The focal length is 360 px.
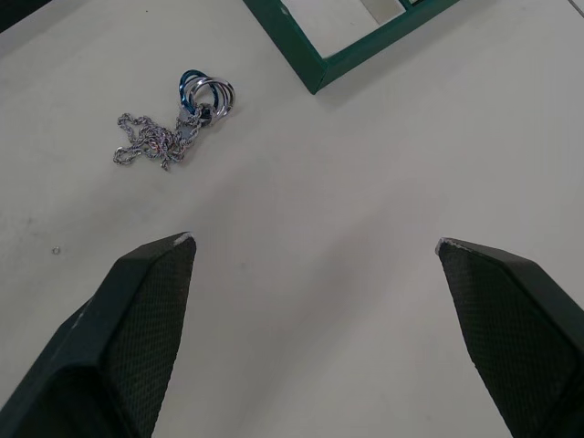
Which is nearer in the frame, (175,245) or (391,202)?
(175,245)

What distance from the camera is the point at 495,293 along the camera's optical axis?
0.248ft

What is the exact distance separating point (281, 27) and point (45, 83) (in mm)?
106

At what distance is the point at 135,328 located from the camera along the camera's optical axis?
6.3 cm

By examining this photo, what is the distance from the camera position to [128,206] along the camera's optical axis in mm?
150

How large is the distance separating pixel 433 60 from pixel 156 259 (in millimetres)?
180

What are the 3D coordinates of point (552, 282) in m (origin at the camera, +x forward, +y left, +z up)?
(0.069, -0.052, -0.013)

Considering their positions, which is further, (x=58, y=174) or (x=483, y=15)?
(x=483, y=15)

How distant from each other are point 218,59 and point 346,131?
6.9cm

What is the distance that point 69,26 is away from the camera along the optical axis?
6.08 inches

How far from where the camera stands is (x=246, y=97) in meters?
0.166

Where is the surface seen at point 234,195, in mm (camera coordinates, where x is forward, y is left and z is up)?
(159, 25, 10)

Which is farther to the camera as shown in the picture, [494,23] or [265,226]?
[494,23]

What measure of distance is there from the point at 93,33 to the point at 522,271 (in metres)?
0.184

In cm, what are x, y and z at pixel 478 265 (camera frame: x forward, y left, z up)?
(8.2, -4.3, -1.1)

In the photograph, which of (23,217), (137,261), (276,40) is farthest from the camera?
(276,40)

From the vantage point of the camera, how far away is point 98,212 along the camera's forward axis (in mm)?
148

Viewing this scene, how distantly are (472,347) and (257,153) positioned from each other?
0.115m

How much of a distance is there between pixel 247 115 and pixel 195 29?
0.047 meters

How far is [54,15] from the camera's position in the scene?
6.05 inches

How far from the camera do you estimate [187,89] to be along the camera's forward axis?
6.29 inches

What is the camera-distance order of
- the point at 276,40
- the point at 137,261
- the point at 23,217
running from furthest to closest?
the point at 276,40 > the point at 23,217 > the point at 137,261

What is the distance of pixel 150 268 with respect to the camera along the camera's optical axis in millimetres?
71
